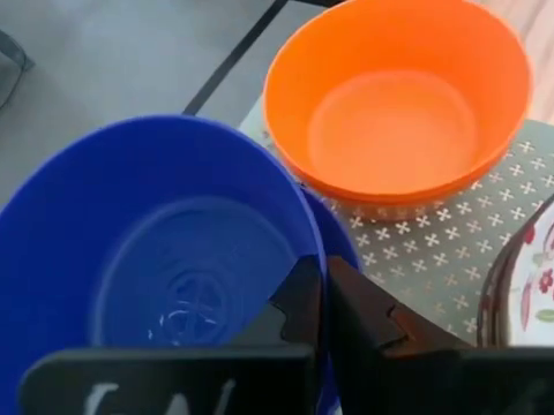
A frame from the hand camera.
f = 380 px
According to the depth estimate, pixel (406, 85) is 0.223 metres from the camera.
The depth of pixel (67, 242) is 0.150 metres.
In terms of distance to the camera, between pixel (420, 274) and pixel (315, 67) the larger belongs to pixel (315, 67).
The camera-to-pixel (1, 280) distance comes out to 0.133 metres.
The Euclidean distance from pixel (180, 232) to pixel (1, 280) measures 0.064 metres.
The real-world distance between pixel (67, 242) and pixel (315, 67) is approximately 0.156 metres.
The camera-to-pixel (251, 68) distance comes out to 1.802 metres.
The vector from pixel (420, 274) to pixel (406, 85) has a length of 0.114 metres.
